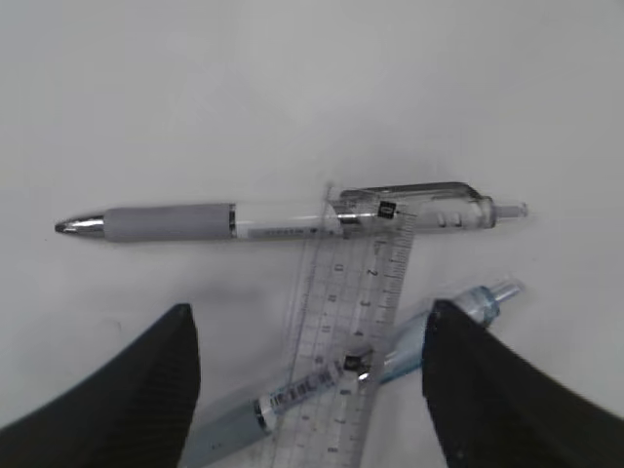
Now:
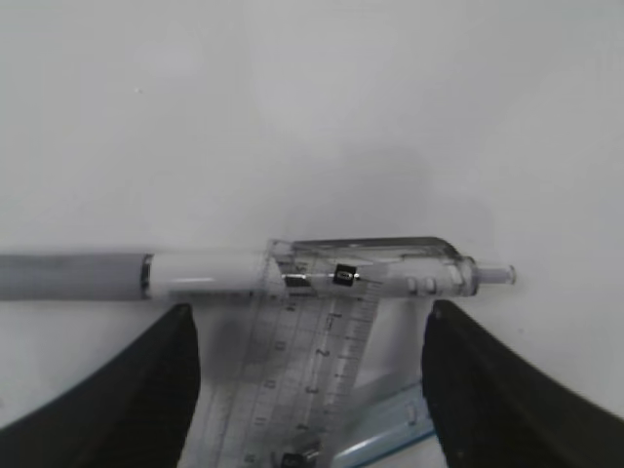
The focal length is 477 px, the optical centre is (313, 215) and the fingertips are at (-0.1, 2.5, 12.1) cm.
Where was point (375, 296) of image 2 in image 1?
[412, 227]
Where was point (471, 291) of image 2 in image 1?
[490, 223]
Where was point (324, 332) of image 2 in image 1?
[373, 256]
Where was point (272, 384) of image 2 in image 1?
[334, 298]
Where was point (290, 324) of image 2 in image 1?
[346, 251]
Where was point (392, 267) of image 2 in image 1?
[424, 206]
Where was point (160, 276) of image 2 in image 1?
[242, 220]
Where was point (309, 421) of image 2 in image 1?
[364, 329]
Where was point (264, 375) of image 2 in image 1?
[327, 291]
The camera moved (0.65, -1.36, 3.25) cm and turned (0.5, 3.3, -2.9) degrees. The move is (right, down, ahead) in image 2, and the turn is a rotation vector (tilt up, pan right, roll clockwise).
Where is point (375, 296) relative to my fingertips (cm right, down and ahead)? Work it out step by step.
In image 1: (412, 227)
Lens distortion: small
Corrected for the turn = (412, 227) rotated by (-0.5, -3.3, 2.9) degrees = (383, 235)
Shift in y = 235 - 296 = -61 px
Pixels from centre = 235 - 215 = 20 px
Depth = (focal length * move down - pixels from centre * move ahead) / shift = (477 * (-1.36) - 20 * 3.25) / (-61) = (-648.72 - 65) / (-61) = -713.72 / (-61) = 11.7 cm
Right of the camera = (x - centre x) * depth / focal length = (375 - 313) * 11.7 / 477 = 1.5 cm
Down from the camera = (y - centre y) * depth / focal length = (296 - 215) * 11.7 / 477 = 2.0 cm
Offset = (right, down, depth) - fingertips = (1.5, 2.0, 11.7) - (-0.1, 2.5, 12.1) = (1.6, -0.5, -0.4) cm
Between the fingers? yes
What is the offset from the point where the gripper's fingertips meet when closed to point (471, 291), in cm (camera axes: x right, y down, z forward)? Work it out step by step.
In image 1: (490, 223)
Lens distortion: small
Corrected for the turn = (490, 223) rotated by (-0.5, -3.3, 2.9) degrees = (459, 235)
Shift in y = 235 - 291 = -56 px
Pixels from centre = 235 - 215 = 20 px
Depth = (focal length * move down - pixels from centre * move ahead) / shift = (477 * (-1.36) - 20 * 3.25) / (-56) = (-648.72 - 65) / (-56) = -713.72 / (-56) = 12.7 cm
Right of the camera = (x - centre x) * depth / focal length = (471 - 313) * 12.7 / 477 = 4.2 cm
Down from the camera = (y - centre y) * depth / focal length = (291 - 215) * 12.7 / 477 = 2.0 cm
Offset = (right, down, depth) - fingertips = (4.2, 2.0, 12.7) - (-0.1, 2.5, 12.1) = (4.3, -0.5, 0.6) cm
Between the fingers? maybe
